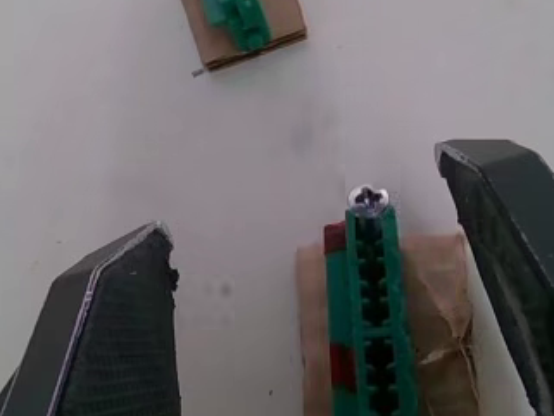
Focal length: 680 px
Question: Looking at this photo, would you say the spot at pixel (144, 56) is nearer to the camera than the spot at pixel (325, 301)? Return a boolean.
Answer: False

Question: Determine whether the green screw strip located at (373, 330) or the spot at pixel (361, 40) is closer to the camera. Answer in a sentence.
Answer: The nearer to the camera, of the green screw strip located at (373, 330) and the spot at pixel (361, 40), is the green screw strip located at (373, 330).

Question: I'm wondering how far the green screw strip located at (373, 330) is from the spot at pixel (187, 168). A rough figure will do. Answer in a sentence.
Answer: distance from the spot at pixel (187, 168) to the green screw strip located at (373, 330) is roughly 5 centimeters

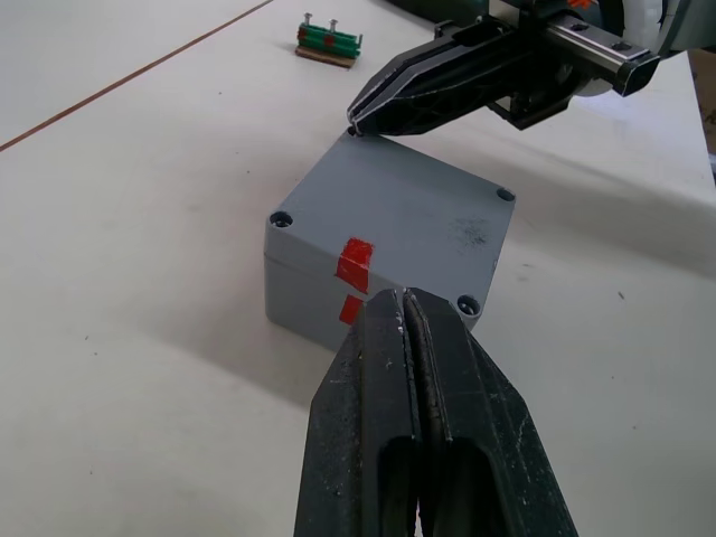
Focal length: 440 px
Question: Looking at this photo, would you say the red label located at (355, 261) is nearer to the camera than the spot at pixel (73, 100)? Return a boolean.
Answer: True

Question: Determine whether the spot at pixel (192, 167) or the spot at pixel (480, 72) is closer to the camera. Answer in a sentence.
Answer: The nearer to the camera, of the spot at pixel (192, 167) and the spot at pixel (480, 72), is the spot at pixel (480, 72).

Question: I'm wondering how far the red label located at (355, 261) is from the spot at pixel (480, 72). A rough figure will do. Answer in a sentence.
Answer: distance from the spot at pixel (480, 72) to the red label located at (355, 261) is roughly 10 centimeters

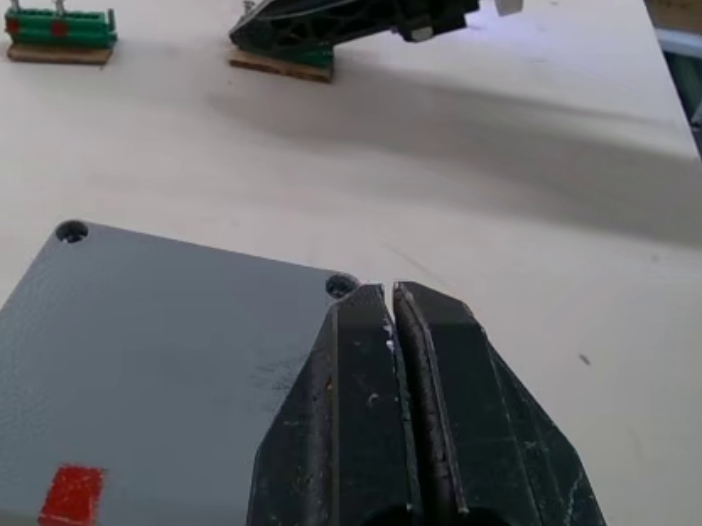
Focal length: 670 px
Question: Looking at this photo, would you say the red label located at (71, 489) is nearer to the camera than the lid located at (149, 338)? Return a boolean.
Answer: True

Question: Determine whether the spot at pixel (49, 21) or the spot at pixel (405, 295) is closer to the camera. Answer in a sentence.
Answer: The nearer to the camera, of the spot at pixel (49, 21) and the spot at pixel (405, 295), is the spot at pixel (405, 295).

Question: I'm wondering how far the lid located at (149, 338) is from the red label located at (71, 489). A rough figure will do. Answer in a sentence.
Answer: distance from the red label located at (71, 489) to the lid located at (149, 338) is roughly 3 centimeters

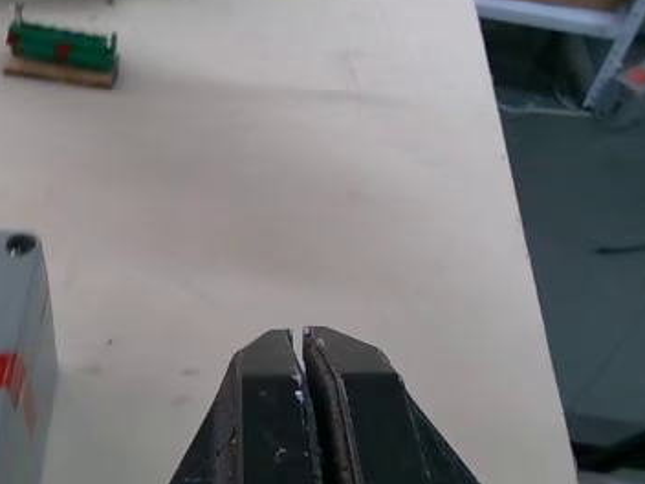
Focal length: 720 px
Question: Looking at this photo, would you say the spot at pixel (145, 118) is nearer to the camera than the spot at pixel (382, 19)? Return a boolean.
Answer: True

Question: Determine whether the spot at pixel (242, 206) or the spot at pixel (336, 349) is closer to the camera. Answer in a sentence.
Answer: The nearer to the camera, of the spot at pixel (242, 206) and the spot at pixel (336, 349), is the spot at pixel (336, 349).

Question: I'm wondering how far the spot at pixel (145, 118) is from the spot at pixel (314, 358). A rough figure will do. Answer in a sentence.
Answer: distance from the spot at pixel (314, 358) to the spot at pixel (145, 118) is roughly 24 centimeters

